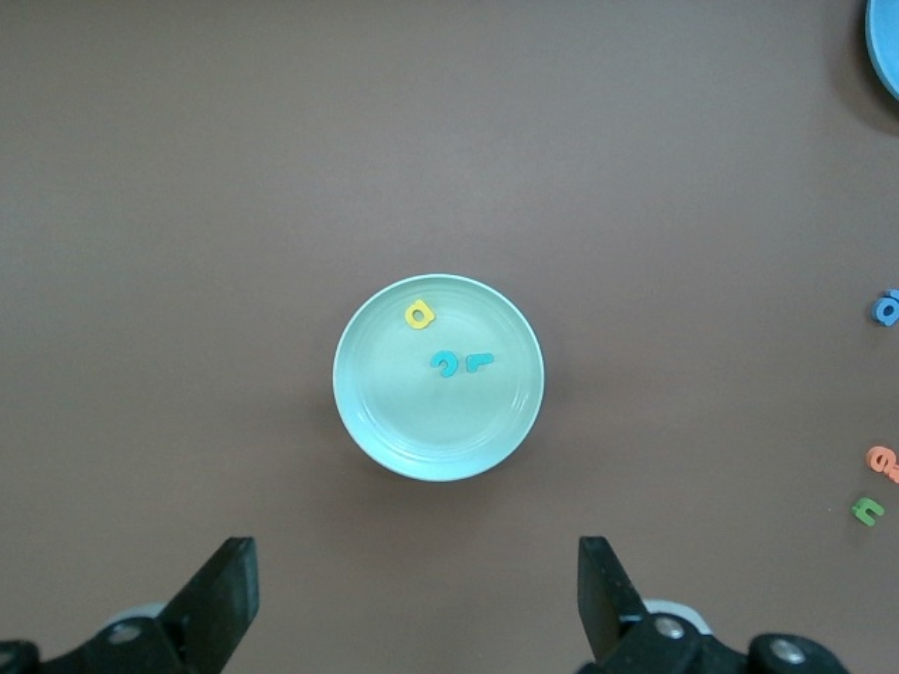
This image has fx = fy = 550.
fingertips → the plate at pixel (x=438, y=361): 14.4 inches
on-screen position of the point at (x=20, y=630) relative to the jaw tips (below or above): below
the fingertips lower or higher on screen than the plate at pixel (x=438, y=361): lower
